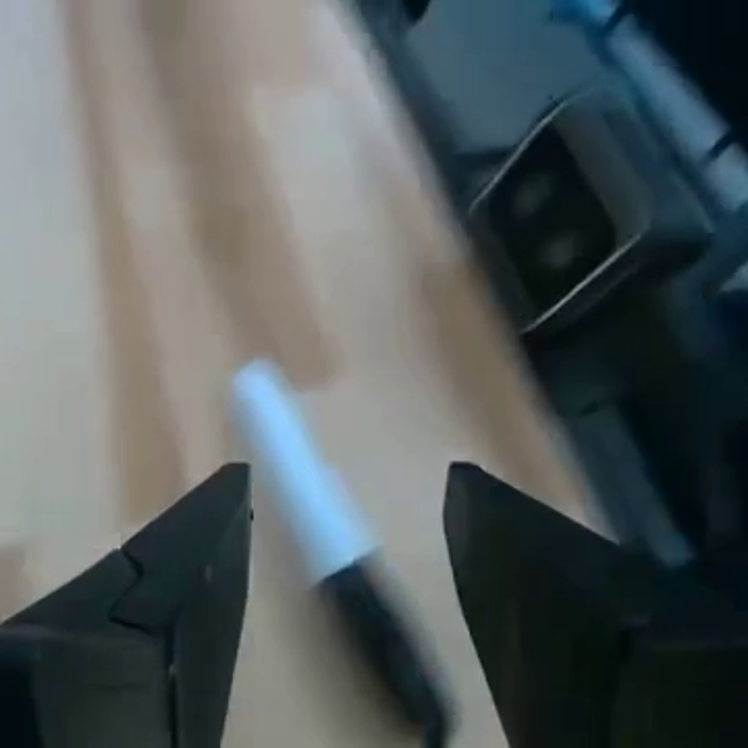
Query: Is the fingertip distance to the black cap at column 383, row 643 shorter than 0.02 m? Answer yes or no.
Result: no
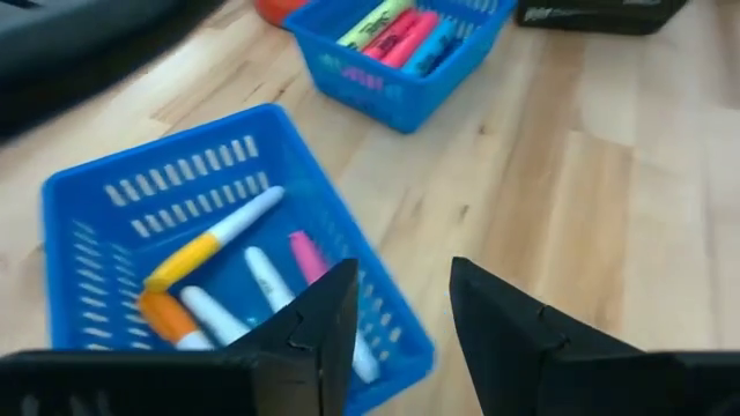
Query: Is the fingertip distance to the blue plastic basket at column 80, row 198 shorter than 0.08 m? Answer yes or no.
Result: no
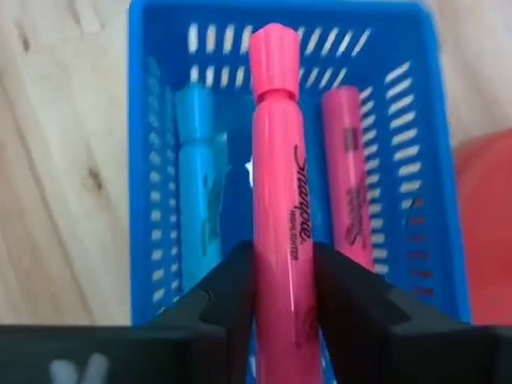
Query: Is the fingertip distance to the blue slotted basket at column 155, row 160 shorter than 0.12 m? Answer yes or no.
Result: yes
